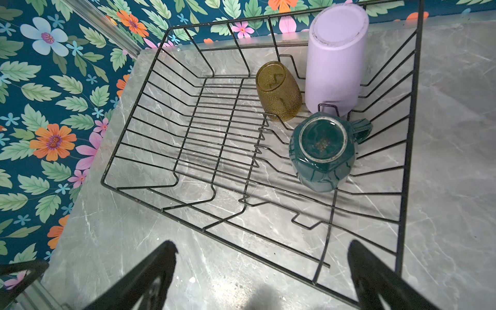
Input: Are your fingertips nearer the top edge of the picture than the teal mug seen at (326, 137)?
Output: No.
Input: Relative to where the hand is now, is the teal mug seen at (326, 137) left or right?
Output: Right, no doubt.
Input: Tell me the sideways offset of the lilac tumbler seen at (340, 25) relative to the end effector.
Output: That's 89 millimetres to the right.
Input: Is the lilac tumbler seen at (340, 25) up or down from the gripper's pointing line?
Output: You'd move up.
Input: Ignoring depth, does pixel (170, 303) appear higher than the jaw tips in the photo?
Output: No.
